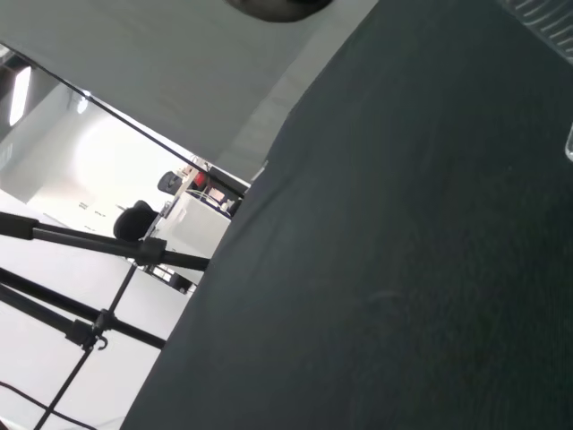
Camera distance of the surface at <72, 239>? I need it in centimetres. 76.1 centimetres.
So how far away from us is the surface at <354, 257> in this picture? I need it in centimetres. 27.7 centimetres.
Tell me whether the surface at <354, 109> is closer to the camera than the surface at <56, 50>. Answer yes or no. Yes.
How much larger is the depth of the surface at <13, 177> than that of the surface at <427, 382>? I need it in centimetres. 719.8 centimetres.
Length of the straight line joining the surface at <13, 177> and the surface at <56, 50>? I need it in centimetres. 604.2 centimetres.
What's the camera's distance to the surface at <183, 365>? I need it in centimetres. 49.8 centimetres.
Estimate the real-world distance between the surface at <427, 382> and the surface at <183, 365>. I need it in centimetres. 37.0 centimetres.
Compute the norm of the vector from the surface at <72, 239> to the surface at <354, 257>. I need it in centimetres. 58.8 centimetres.
